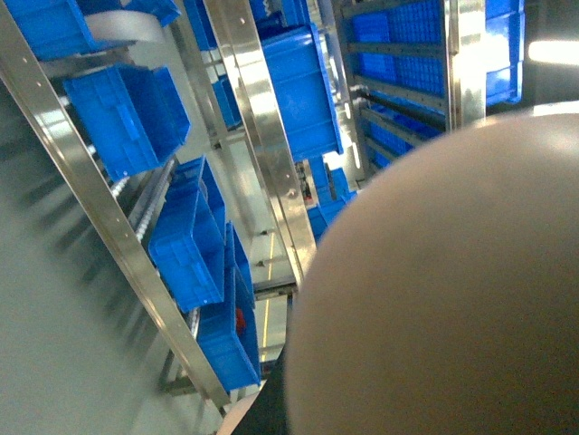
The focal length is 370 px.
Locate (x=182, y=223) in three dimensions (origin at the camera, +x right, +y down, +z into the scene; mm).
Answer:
(-424, -5, 1320)

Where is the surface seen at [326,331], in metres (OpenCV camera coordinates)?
(0.005, 0.020, 0.068)

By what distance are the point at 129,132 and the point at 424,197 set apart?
3.846 ft

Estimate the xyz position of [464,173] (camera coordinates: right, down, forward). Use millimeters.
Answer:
(30, -9, 66)

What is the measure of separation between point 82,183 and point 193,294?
1.776 ft

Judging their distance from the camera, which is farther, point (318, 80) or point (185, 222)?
point (185, 222)

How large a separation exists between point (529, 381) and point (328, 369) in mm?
31

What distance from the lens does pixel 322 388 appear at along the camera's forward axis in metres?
0.065

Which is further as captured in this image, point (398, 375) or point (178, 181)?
point (178, 181)

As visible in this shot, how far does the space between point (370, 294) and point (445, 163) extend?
0.095 feet

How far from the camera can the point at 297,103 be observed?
98.7cm

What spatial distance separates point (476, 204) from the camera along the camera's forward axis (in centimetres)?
6.1

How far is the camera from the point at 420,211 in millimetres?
65

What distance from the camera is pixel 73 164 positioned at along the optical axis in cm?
101.0

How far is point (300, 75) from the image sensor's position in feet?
3.117

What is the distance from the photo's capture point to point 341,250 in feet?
0.240

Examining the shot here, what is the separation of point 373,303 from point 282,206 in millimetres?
1059

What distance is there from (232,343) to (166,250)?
1.609ft

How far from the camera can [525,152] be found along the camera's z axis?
0.211 feet

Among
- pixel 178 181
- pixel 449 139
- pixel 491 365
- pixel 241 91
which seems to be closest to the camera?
pixel 491 365

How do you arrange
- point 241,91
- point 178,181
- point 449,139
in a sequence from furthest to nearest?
point 178,181
point 241,91
point 449,139

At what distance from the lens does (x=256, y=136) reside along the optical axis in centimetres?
99.4

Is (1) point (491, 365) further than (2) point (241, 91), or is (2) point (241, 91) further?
(2) point (241, 91)
